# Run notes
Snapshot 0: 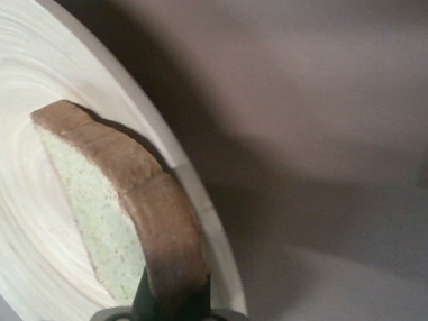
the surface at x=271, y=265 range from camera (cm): 21.7
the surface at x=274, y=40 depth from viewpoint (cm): 15.9
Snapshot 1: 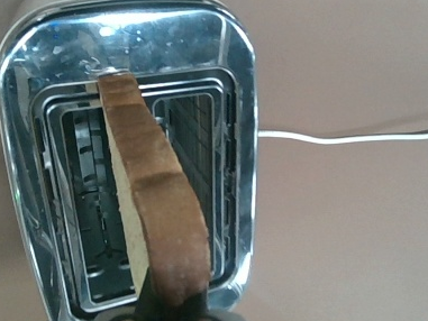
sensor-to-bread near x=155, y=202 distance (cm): 14.9
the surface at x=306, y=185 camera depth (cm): 56.5
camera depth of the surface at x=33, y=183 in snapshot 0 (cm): 29.8
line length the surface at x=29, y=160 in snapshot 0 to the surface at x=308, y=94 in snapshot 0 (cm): 20.2
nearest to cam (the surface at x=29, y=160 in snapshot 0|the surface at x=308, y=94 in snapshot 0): surface at x=308, y=94 in snapshot 0
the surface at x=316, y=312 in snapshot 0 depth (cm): 21.4
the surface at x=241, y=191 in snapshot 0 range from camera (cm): 20.6
